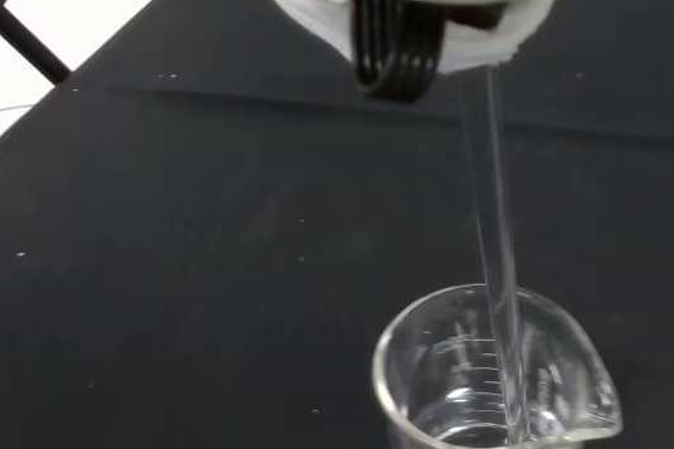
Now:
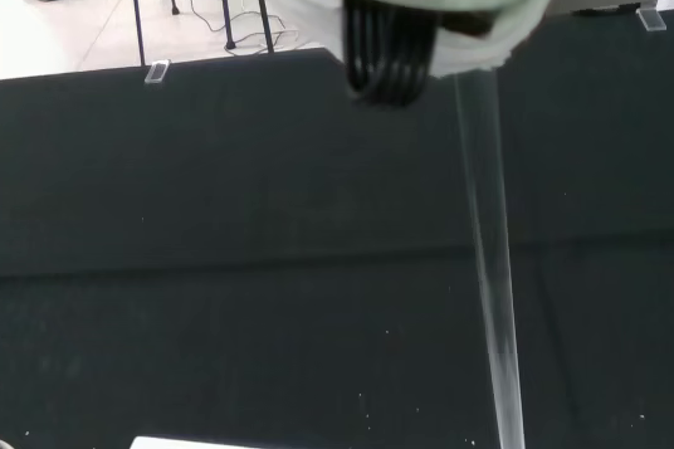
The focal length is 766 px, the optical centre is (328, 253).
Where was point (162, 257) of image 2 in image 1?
[611, 124]
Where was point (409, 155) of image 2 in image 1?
out of view
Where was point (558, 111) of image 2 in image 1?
out of view
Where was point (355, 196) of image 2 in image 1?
out of view
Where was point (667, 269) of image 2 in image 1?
out of view
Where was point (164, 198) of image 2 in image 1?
[605, 56]
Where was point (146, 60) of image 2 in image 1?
out of view
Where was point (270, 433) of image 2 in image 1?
out of view
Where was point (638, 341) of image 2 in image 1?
out of view
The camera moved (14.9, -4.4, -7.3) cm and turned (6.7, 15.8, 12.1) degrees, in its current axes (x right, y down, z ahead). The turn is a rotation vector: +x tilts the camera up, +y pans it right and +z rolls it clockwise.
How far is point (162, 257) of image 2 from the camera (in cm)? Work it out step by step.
Same point in image 1: (611, 124)
Lens distortion: small
Without the rotation = (611, 124) rotated by (-6.7, -15.8, -12.1) degrees = (365, 188)
Shift in x = 365 - 162 = 203 px
Pixels from centre = 365 - 328 = 37 px
Depth = (focal length * move right - pixels from centre * move ahead) / shift = (766 * 14.9 - 37 * (-7.3)) / 203 = (11413.4 - (-270.1)) / 203 = 11683.5 / 203 = 57.6 cm
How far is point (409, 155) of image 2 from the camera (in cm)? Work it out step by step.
Same point in image 1: out of view, so can't triangulate
Estimated depth ~ 64.1 cm
